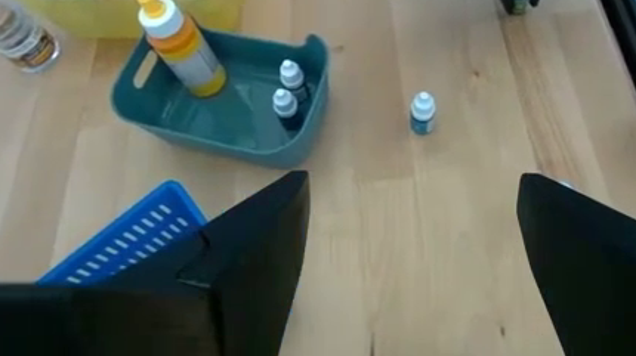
> If the robot shifts sideways to the camera's left, does it go away from or toward the yellow squeeze bottle seen at (175, 36)?
toward
> Annotating this image, I draw a line starting at the gripper and ending at the yellow squeeze bottle seen at (175, 36). Does it head left or right?
left
